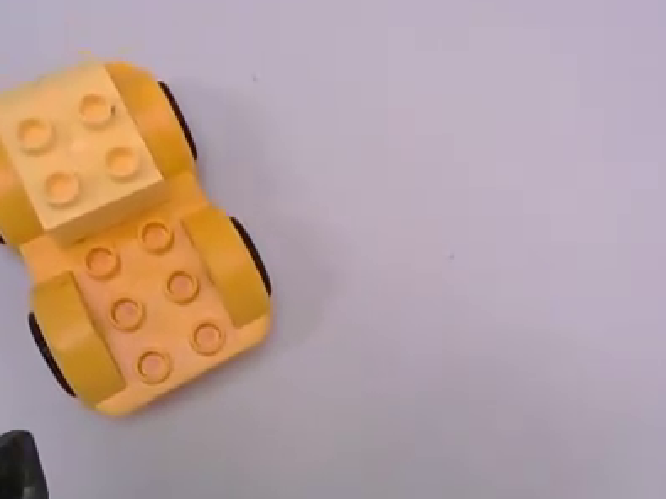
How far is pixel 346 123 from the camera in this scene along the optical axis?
9.02 inches

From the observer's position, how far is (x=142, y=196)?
0.578 feet

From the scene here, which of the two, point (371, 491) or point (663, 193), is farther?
point (663, 193)

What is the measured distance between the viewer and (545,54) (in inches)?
9.82

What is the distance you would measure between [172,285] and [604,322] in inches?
5.71

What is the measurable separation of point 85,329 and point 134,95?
0.066 metres

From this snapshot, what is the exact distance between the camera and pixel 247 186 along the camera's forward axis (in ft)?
0.714

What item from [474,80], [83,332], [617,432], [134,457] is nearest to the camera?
[83,332]

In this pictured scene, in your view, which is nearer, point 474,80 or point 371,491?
point 371,491

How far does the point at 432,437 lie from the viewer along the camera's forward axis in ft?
0.681

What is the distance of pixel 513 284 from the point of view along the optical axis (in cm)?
22.4

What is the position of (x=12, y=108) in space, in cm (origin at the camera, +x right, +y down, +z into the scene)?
(-8.2, -3.6, 17.1)

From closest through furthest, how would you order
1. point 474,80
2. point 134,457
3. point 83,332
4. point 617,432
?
point 83,332 < point 134,457 < point 617,432 < point 474,80

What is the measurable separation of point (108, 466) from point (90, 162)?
8.6 centimetres

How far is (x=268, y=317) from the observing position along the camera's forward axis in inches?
7.49

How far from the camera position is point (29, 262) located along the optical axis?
181 mm

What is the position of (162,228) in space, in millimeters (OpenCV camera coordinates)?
(-47, -6, 188)

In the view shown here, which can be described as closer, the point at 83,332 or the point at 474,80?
the point at 83,332

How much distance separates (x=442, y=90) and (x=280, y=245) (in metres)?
0.084

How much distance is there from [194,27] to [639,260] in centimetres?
17.9

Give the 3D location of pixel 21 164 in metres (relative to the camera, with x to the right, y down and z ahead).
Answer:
(-0.078, -0.021, 0.167)

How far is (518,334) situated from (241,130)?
0.378 feet

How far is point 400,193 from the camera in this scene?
0.226 meters
